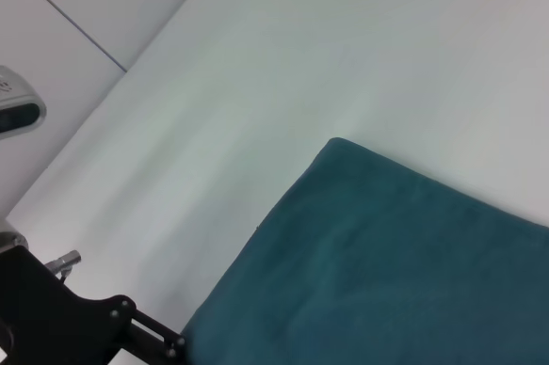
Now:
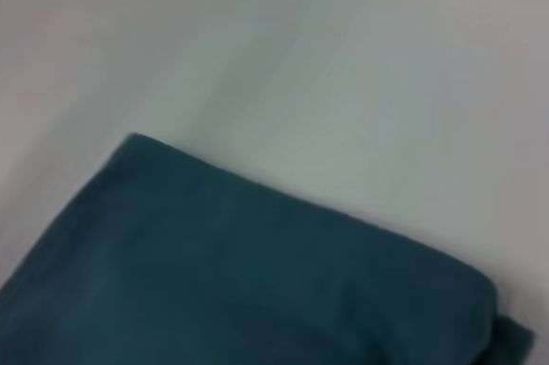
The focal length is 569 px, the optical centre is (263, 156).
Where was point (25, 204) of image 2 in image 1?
[226, 194]
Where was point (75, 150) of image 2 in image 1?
[267, 146]
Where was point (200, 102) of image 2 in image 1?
[388, 103]
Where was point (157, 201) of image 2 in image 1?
[356, 198]
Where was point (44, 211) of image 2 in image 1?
[244, 201]
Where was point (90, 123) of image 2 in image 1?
[278, 122]
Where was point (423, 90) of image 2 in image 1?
out of view
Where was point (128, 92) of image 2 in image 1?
[313, 93]
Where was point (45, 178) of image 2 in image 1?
[241, 171]
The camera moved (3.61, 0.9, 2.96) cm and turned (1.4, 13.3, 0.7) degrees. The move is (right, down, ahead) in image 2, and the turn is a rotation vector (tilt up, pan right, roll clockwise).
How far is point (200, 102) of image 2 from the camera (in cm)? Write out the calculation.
In image 1: (388, 103)
Lens distortion: small
Corrected for the turn = (388, 103) rotated by (-1.4, -13.3, -0.7) degrees = (253, 117)
Disparity in x = 253 − 200 = 53 px
Pixels from centre = 253 − 263 = -10 px
Depth = (focal length × move right − pixels from centre × move ahead) ÷ disparity = (569 × 3.61 − (-10) × 2.96) ÷ 53 = (2054.09 − (-29.6)) ÷ 53 = 2083.69 ÷ 53 = 39.3 cm
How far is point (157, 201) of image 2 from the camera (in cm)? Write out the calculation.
In image 1: (356, 198)
Lens distortion: small
Corrected for the turn = (356, 198) rotated by (-1.4, -13.3, -0.7) degrees = (224, 211)
Disparity in x = 224 − 157 = 67 px
Pixels from centre = 224 − 263 = -39 px
Depth = (focal length × move right − pixels from centre × move ahead) ÷ disparity = (569 × 3.61 − (-39) × 2.96) ÷ 67 = (2054.09 − (-115.44)) ÷ 67 = 2169.53 ÷ 67 = 32.4 cm
